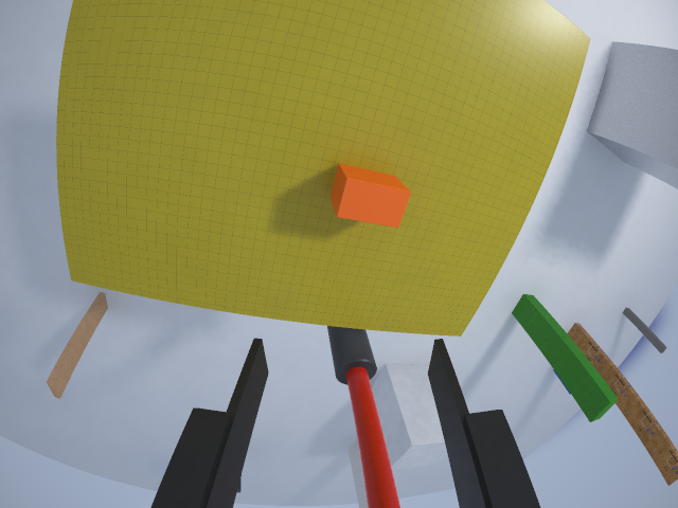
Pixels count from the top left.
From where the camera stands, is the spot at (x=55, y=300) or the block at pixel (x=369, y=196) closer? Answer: block at pixel (x=369, y=196)
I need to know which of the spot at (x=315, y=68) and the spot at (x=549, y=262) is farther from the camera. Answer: spot at (x=549, y=262)
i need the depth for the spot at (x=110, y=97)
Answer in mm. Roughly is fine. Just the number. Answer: 333
